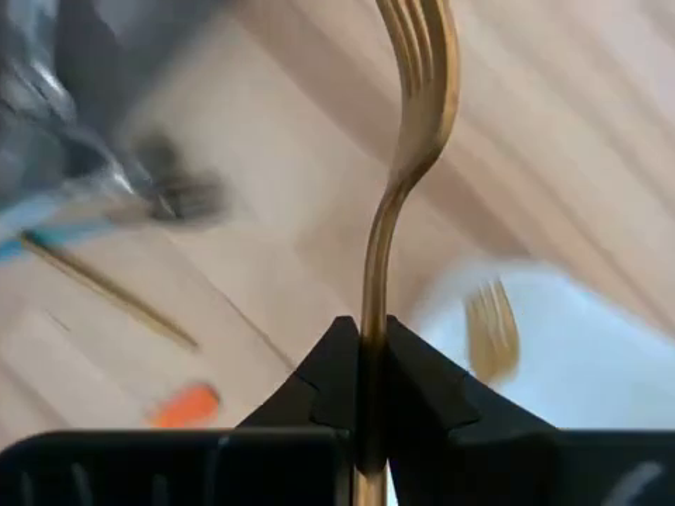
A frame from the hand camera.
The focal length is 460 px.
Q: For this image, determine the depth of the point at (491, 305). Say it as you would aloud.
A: twenty-five centimetres
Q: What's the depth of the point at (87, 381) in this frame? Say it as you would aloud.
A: twenty-eight centimetres
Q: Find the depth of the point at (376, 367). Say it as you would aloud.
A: nine centimetres
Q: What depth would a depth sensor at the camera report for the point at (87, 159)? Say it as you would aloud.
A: twenty-five centimetres
